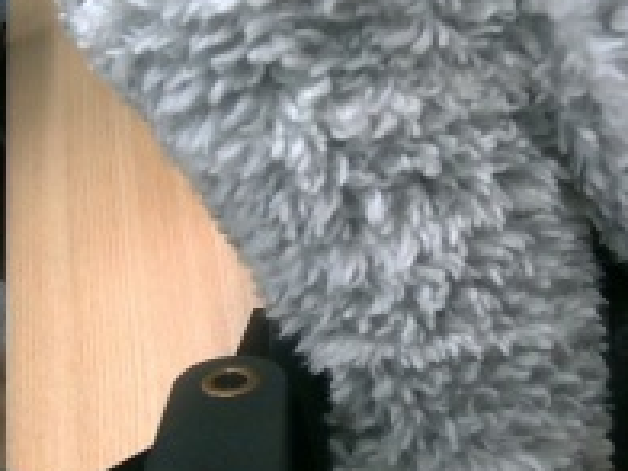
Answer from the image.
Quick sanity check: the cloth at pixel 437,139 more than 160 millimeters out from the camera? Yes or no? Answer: no
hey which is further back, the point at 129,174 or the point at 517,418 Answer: point at 129,174
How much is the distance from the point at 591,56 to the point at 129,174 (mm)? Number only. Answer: 203
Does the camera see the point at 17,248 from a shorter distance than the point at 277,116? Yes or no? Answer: no
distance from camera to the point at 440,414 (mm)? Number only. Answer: 72
